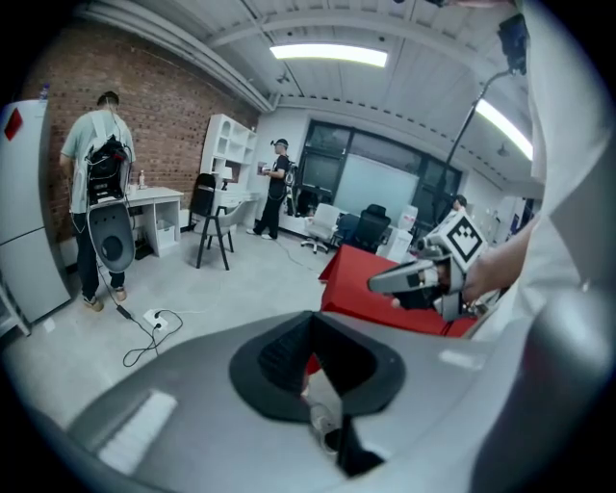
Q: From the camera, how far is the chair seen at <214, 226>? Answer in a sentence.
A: It's roughly 1.37 metres from the lens.
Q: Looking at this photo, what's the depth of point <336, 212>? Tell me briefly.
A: Approximately 2.79 metres.
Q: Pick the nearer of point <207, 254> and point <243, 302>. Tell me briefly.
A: Point <243, 302>, I think.
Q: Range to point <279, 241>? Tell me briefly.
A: 2.73 metres.
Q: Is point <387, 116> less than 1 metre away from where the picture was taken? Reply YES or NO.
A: NO
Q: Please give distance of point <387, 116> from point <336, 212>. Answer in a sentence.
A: They're about 2.15 metres apart.
